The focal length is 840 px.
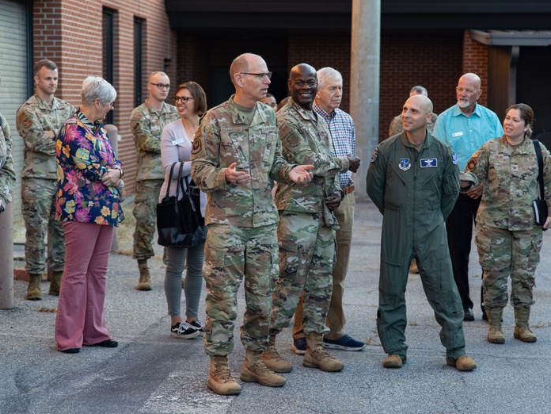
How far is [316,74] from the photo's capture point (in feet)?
18.5

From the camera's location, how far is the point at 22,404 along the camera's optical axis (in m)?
4.93

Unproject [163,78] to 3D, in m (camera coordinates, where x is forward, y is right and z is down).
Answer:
(8.16, -1.08, -1.24)

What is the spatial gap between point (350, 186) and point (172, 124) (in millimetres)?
1503

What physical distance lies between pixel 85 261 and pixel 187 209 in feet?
2.69

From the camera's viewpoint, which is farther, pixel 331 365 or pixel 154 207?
pixel 154 207

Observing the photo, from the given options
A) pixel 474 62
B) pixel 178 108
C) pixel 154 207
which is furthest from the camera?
pixel 474 62

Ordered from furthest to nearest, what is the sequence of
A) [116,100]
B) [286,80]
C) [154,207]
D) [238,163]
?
1. [286,80]
2. [116,100]
3. [154,207]
4. [238,163]

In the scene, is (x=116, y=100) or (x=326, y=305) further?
(x=116, y=100)

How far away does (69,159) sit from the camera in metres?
5.86

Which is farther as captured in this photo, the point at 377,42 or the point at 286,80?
the point at 286,80

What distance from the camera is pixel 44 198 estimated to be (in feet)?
25.4

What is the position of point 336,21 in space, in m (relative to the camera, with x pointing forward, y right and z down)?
(17.18, 1.24, -3.79)

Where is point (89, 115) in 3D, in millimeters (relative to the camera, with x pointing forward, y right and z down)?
(5915, -1292, -635)

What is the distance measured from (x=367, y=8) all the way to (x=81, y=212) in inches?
403

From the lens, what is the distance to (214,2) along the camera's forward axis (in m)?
17.2

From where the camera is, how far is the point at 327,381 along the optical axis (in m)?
5.40

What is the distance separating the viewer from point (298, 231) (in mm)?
5435

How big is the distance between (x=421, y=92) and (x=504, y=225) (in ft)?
8.01

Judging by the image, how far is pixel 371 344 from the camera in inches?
249

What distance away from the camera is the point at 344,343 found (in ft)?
20.2

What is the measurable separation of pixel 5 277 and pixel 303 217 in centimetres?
304

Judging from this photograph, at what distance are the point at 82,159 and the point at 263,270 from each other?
1595 millimetres
